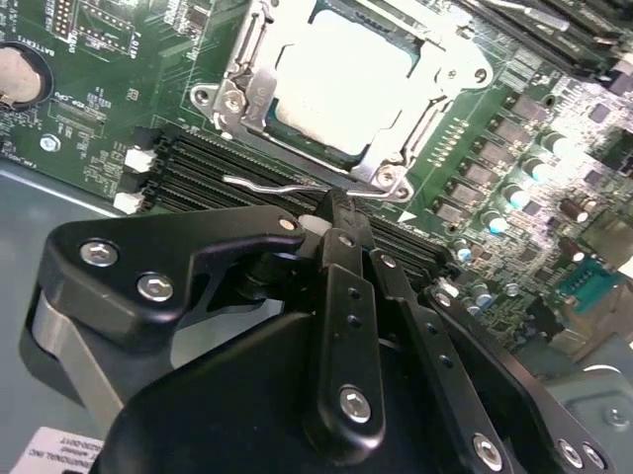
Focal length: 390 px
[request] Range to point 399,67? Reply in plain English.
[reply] Measured from the camera, point 399,67 is 14.4 cm away.
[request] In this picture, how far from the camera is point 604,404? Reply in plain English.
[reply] In this image, the depth of point 604,404 is roughly 15.8 cm.
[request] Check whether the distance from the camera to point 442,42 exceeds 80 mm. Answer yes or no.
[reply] Yes.
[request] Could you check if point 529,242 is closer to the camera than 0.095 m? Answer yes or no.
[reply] No.
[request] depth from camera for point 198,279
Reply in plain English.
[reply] Seen from the camera, point 198,279 lies at a depth of 9.0 cm.
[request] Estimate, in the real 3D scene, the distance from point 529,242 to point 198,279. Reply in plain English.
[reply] The Euclidean distance from point 529,242 to point 198,279 measures 16.6 cm.
